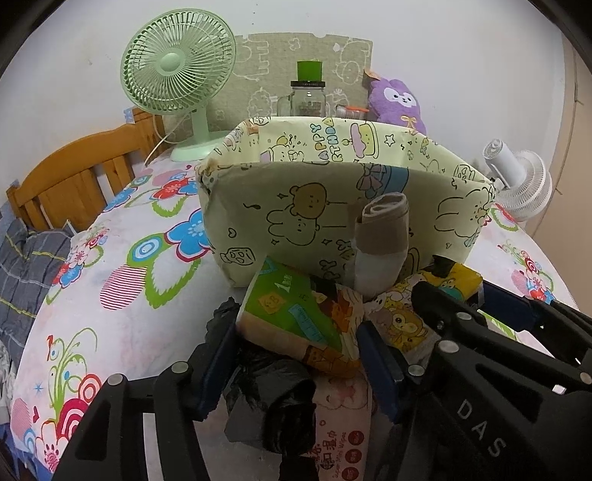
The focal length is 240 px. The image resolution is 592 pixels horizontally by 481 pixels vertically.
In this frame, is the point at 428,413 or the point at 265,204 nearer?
the point at 428,413

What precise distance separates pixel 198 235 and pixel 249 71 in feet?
1.588

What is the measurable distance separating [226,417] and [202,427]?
0.016m

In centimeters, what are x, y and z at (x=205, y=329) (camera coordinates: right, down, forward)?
(-6.4, 6.2, 14.7)

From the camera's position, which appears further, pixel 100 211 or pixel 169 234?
pixel 100 211

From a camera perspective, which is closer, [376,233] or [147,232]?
[376,233]

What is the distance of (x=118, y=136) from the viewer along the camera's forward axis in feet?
1.524

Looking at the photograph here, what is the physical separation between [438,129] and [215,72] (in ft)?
2.122

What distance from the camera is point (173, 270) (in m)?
0.190

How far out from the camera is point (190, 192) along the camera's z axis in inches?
12.06

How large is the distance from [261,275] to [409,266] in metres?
0.106

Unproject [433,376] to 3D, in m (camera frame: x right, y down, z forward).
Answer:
(0.040, 0.038, 0.051)

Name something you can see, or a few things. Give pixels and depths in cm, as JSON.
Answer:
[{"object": "green-and-orange soft tissue pack", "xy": [294, 319], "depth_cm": 10.3}]

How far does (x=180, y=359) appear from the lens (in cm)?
12.8

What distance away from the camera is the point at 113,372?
0.363 ft

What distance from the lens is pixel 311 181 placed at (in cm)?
11.2

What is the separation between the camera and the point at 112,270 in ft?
0.624

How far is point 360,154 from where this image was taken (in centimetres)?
24.4
